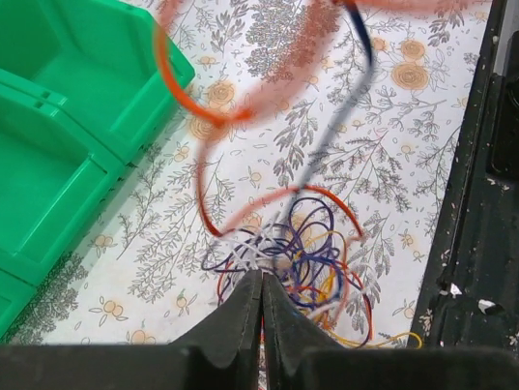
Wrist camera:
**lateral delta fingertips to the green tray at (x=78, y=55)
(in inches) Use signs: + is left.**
+8.1

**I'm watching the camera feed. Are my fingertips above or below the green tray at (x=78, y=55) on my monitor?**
below

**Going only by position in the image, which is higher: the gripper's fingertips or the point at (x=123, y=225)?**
the point at (x=123, y=225)

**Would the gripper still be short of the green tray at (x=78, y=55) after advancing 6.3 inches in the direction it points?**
yes

